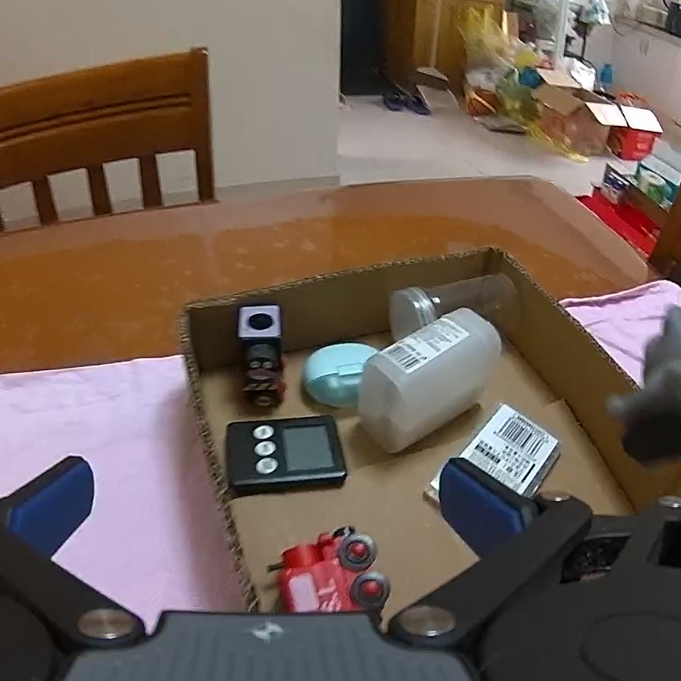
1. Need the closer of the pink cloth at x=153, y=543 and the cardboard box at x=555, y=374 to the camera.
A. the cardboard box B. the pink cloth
B
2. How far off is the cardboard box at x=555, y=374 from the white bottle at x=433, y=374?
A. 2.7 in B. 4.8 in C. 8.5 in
B
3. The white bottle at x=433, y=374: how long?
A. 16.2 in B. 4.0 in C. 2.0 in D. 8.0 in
B
